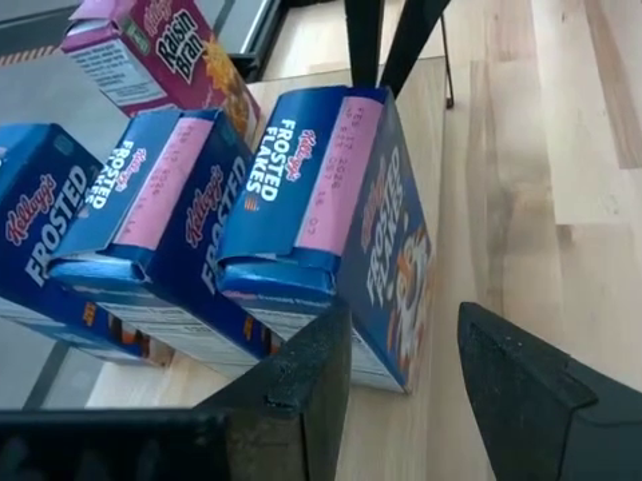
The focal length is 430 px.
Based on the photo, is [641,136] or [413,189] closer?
[413,189]

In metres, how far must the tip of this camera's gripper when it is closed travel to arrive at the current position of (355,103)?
0.068

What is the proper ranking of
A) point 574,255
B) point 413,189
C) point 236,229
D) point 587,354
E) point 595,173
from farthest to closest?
point 595,173, point 574,255, point 587,354, point 413,189, point 236,229

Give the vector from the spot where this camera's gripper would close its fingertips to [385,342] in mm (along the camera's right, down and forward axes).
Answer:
(2, 17, 48)

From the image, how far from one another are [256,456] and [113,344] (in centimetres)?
20.7

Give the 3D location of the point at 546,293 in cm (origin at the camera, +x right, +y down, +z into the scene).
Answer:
(13.5, 3.2, 24.6)

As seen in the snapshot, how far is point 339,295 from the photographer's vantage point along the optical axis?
0.376 ft

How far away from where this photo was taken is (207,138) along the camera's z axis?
0.515ft

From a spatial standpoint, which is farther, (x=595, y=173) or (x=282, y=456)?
(x=595, y=173)

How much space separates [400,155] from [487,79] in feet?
0.843

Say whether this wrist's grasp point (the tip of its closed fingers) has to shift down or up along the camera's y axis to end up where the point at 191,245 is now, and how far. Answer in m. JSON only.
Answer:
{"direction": "up", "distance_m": 0.019}

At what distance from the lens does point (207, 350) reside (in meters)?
0.187

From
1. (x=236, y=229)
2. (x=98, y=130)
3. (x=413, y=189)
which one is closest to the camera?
(x=236, y=229)

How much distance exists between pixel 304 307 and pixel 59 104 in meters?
2.808

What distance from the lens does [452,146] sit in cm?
33.1

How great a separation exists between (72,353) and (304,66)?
55.03 inches

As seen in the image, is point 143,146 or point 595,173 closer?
point 143,146

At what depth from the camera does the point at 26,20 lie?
3.286 metres

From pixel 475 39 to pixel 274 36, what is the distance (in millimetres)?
226

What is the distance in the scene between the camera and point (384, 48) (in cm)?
41.8

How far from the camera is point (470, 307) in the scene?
0.098m

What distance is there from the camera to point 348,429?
20.2 cm

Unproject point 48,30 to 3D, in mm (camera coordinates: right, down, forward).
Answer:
(-1799, -1403, 3075)

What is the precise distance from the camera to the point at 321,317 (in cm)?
9.5

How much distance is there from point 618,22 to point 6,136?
0.435m

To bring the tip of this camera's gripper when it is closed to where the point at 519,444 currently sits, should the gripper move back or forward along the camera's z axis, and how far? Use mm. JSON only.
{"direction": "back", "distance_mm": 39}

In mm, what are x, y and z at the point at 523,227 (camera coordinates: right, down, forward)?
(134, -8, 274)
